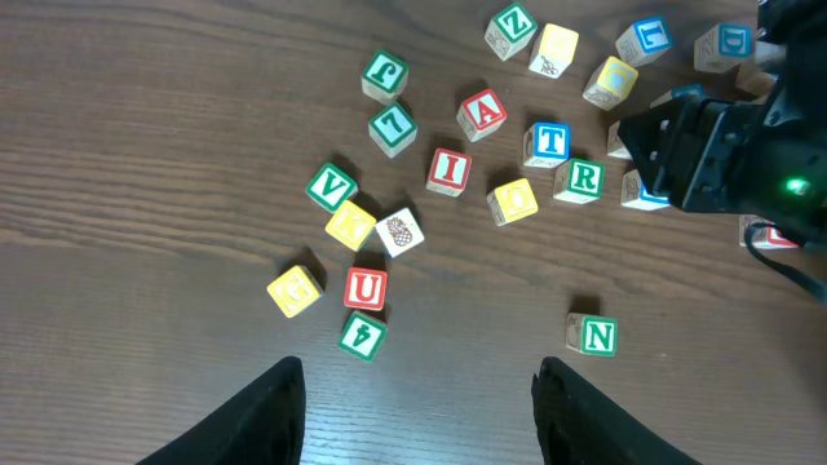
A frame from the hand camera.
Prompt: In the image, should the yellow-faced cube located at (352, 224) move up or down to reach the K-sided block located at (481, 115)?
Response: Up.

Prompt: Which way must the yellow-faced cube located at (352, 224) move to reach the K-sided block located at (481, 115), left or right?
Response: Right.

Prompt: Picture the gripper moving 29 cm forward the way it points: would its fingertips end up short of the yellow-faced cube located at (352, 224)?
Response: No.

